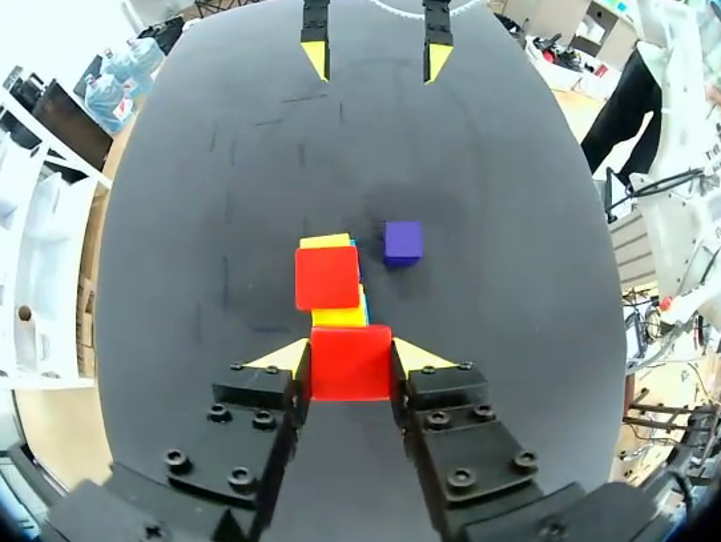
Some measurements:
The placed red cube: how wide? Report lengths in cm.
~3.0 centimetres
The placed red cube — depth? Report lengths in cm.
~13.1 centimetres
